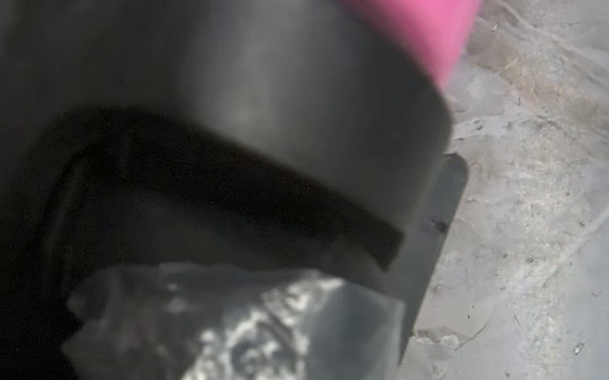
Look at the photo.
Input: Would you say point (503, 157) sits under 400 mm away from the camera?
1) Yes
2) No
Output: 1)
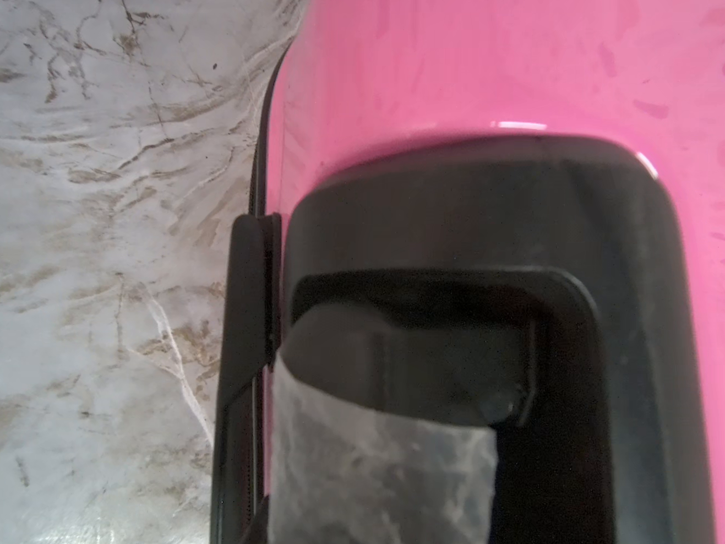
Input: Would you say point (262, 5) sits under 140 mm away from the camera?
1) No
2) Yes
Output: 1)
